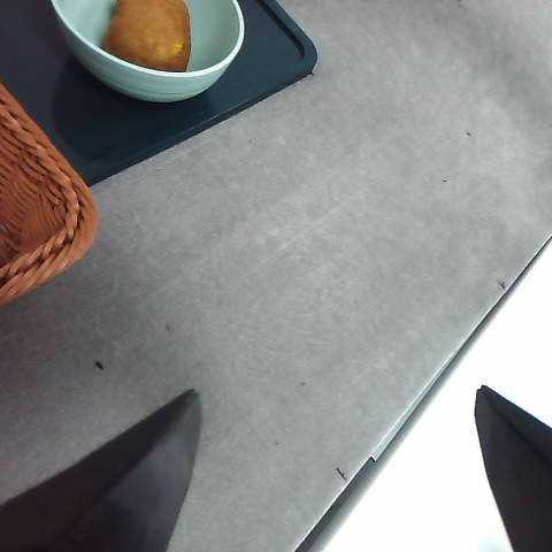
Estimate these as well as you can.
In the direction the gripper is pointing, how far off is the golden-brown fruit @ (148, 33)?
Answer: 273 mm
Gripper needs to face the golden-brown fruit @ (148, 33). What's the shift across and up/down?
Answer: 126 mm to the left, then 100 mm up
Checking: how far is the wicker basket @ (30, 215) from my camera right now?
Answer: 279 mm
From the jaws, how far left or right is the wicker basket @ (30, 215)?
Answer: 165 mm to the left
